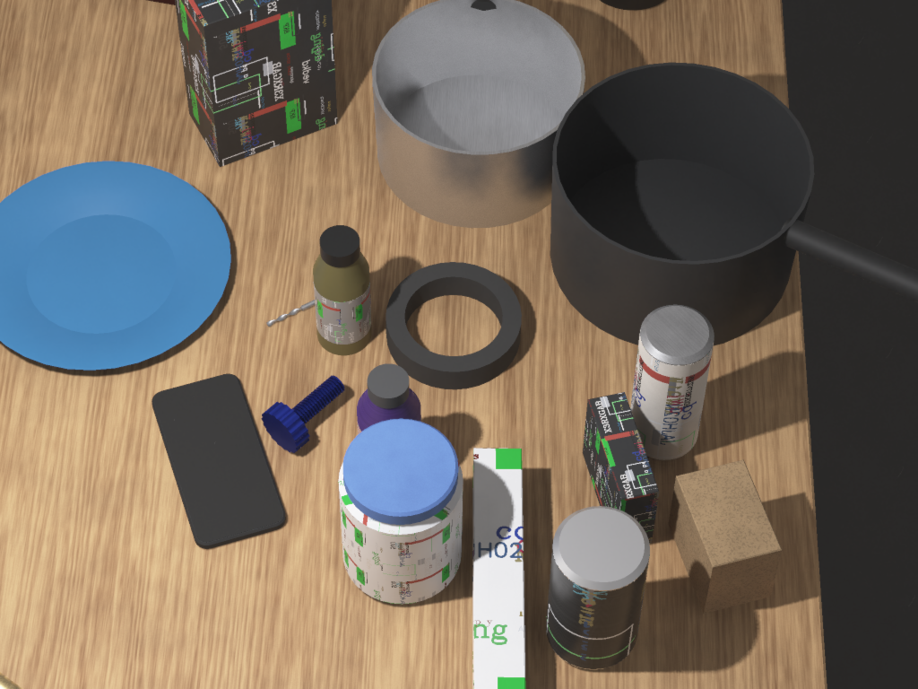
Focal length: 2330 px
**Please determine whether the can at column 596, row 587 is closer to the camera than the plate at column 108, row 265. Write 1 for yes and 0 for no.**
1

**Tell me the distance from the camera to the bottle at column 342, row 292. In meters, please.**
Approximately 1.75 m.

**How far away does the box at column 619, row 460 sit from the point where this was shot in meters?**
Looks like 1.67 m.

